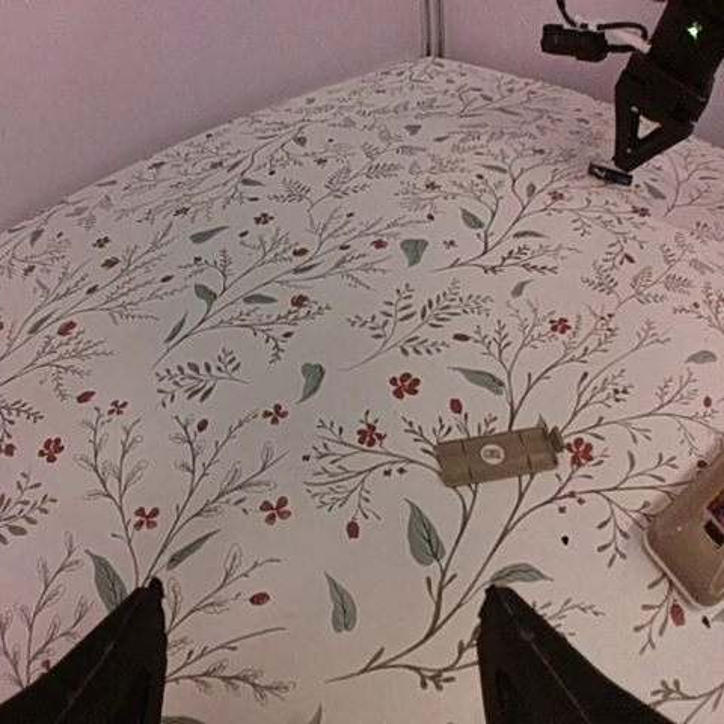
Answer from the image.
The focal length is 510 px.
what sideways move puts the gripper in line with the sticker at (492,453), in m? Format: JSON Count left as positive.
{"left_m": -0.079}

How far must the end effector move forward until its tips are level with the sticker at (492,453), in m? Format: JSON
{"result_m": 0.123}

